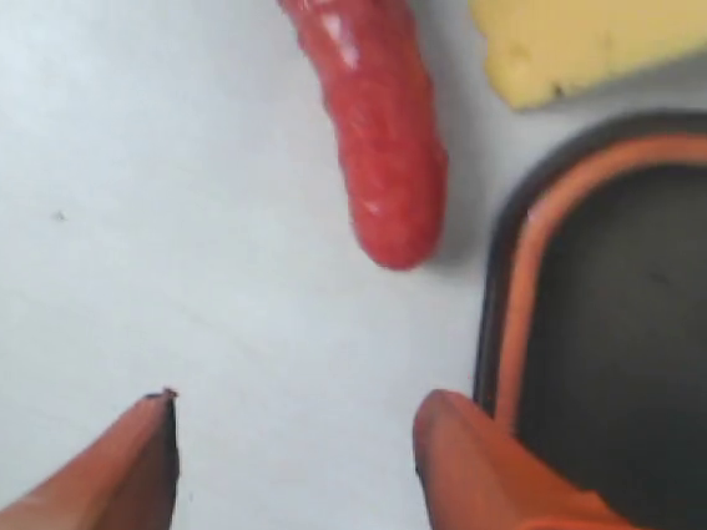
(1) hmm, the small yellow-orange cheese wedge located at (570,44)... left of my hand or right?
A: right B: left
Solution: A
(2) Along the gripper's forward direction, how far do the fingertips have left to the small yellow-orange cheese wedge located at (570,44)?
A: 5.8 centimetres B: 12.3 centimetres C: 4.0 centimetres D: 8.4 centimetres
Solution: A
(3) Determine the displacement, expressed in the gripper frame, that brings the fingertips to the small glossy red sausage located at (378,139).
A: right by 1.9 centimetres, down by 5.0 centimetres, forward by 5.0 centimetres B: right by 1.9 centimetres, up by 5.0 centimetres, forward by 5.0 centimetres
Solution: B
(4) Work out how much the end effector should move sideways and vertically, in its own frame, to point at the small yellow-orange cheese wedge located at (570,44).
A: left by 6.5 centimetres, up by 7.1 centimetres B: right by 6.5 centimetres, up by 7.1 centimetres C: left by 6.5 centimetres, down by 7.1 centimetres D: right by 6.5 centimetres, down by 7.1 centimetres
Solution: B
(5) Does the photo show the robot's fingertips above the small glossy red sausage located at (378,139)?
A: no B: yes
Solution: A
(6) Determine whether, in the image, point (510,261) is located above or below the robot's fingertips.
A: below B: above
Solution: B
